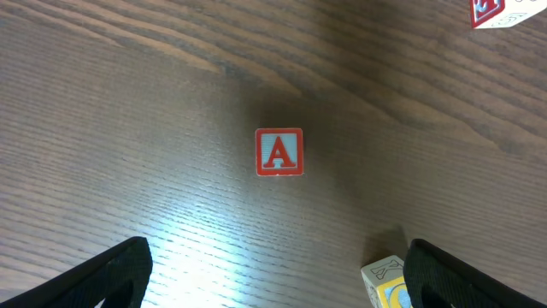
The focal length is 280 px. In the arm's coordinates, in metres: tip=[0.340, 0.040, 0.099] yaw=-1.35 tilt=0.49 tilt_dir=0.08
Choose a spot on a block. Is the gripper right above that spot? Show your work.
Block: pixel (279, 152)
Where the gripper would land: (263, 204)
Offset right in the image ~ 0.008 m
Offset up in the image ~ 0.037 m
Image right, in the arm's axes = (cos(yaw), sin(yaw)) = (cos(-1.35), sin(-1.35)) = (0.219, -0.976)
Image up, in the arm's axes = (-sin(yaw), cos(yaw)) = (0.976, 0.219)
Move = offset right * image right + offset up * image up = 0.008 * (0.219, -0.976) + 0.037 * (0.976, 0.219) = (0.038, 0.000) m
Goal = tip + move = (0.340, 0.040) + (0.038, 0.000) = (0.378, 0.040) m
Length of the move = sqrt(0.038**2 + 0.000**2) = 0.038 m
Lined up (within 0.02 m)? 0.038 >= 0.02, so no
